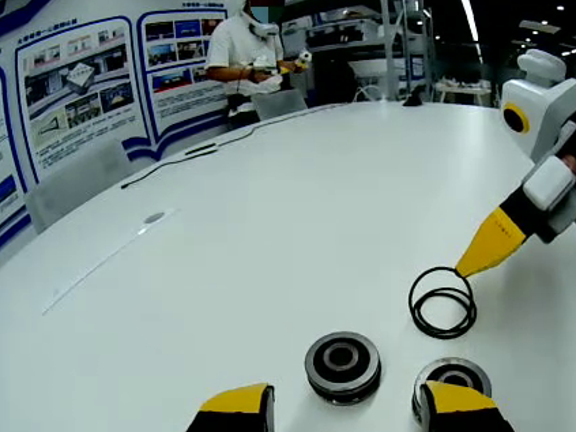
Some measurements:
<question>Point to the person.</question>
<answer>(247, 49)</answer>
